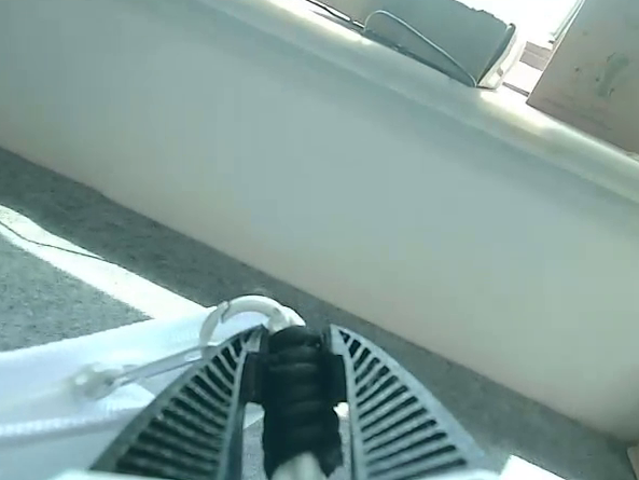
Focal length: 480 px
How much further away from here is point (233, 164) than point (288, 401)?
approximately 39.0cm
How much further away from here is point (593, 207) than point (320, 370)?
approximately 31.9cm
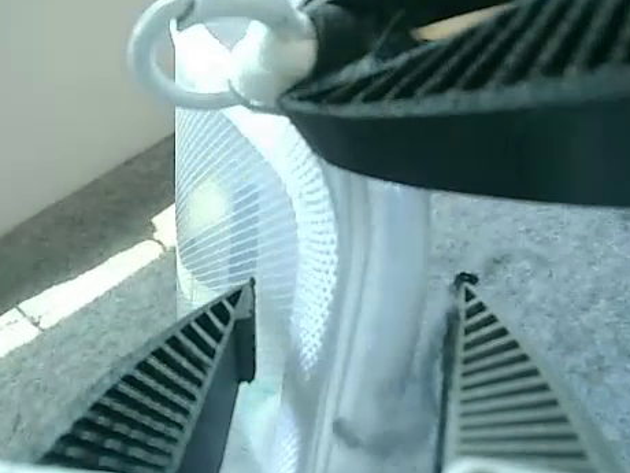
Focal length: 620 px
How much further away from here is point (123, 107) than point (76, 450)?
approximately 42.9cm
